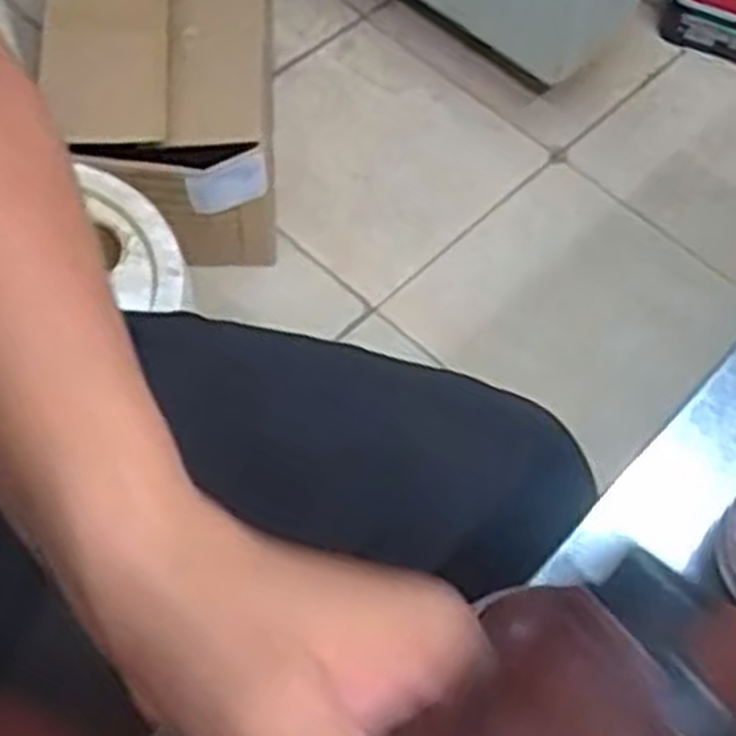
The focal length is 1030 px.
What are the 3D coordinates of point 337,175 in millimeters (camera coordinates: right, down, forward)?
(-43, -283, 1509)

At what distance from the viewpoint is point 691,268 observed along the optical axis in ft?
4.688

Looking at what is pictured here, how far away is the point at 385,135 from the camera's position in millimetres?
1533

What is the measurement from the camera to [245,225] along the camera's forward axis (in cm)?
127.7

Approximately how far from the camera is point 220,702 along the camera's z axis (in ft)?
0.809

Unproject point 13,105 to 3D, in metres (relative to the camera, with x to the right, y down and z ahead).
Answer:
(-0.116, -0.087, 0.347)

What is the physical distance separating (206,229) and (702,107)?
2.722 ft

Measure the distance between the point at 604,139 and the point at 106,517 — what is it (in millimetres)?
1422

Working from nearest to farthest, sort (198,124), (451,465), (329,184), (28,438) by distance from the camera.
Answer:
(28,438) → (451,465) → (198,124) → (329,184)

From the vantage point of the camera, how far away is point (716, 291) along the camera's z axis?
140.5 cm

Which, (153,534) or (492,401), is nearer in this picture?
(153,534)

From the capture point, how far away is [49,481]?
298mm

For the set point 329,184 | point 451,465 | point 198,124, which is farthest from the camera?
point 329,184

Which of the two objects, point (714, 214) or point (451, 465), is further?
point (714, 214)

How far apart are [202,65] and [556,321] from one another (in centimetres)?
57.3

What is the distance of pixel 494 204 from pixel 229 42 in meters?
0.411

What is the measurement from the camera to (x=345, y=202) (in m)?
1.477

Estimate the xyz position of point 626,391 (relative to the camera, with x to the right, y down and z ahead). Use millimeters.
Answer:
(338, 30, 1326)

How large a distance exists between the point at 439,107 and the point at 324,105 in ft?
0.605

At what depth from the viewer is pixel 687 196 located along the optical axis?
1.503 m

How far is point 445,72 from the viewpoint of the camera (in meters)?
1.592

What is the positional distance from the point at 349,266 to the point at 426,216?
0.441 ft
